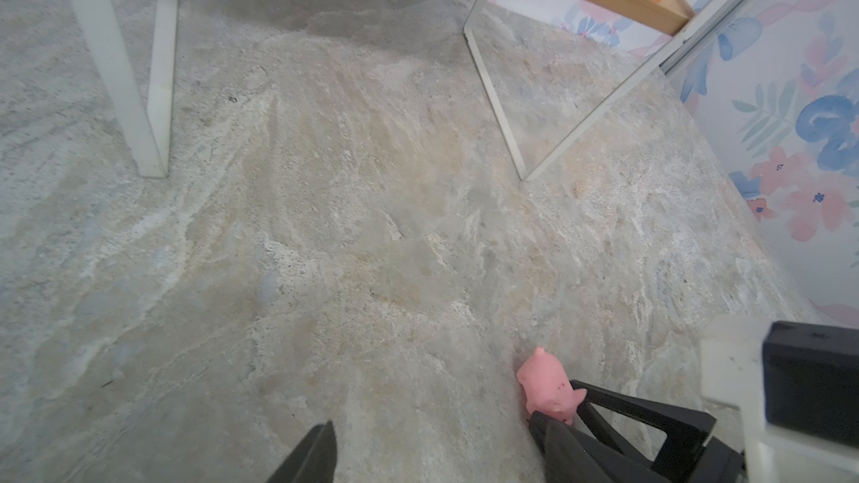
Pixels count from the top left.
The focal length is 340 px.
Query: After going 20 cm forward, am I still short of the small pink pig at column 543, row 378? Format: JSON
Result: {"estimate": false}
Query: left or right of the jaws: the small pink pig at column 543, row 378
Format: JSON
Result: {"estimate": "right"}
